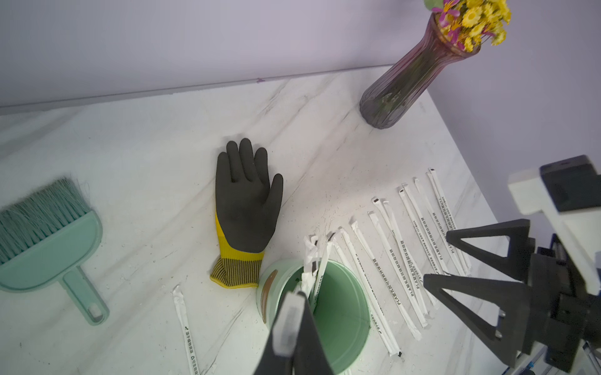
**What is the distance between the camera and the green hand brush? Give it in centimetres. Use a full sentence.**
The photo places the green hand brush at a depth of 28.8 centimeters.

**What's the physical length of the teal handle? Give it in centimetres. Use a full sentence.**
Based on the photo, the length of the teal handle is estimated at 7.8 centimeters.

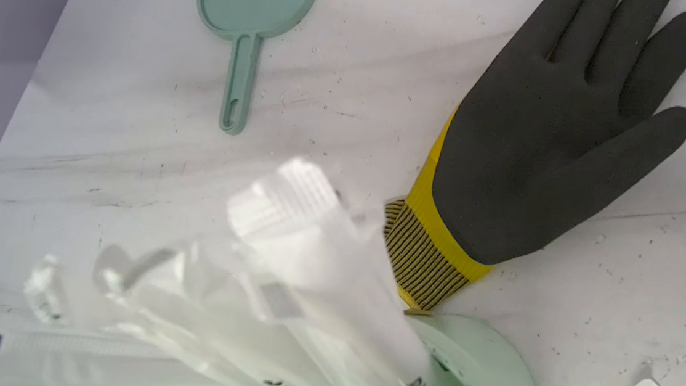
**What is the distance between the camera and the glove? Give it in centimetres. Use a full sentence.**
The photo places the glove at a depth of 24.3 centimeters.

